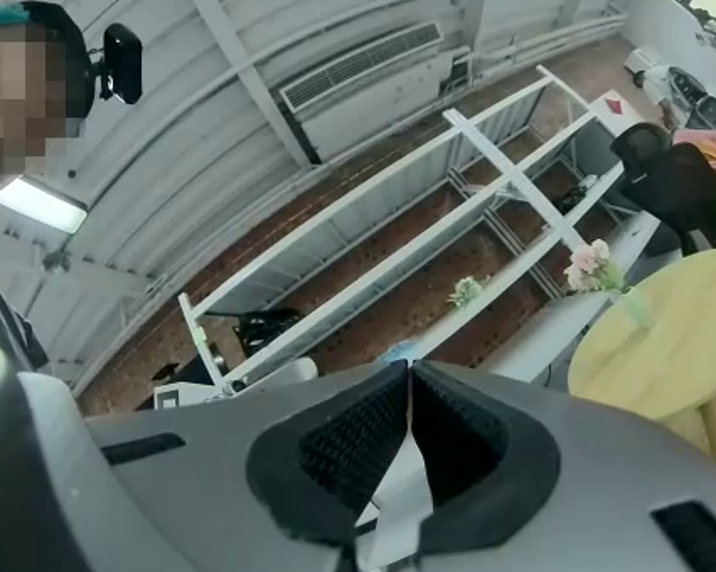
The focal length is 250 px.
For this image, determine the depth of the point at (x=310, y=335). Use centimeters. 178.9 centimeters
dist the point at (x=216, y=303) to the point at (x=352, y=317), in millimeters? 884 millimeters
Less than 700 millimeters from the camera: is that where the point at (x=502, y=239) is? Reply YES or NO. NO
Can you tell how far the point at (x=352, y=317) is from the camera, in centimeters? 186.0 centimeters
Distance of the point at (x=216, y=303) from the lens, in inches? 56.6 inches
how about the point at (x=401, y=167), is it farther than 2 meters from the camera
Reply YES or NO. NO
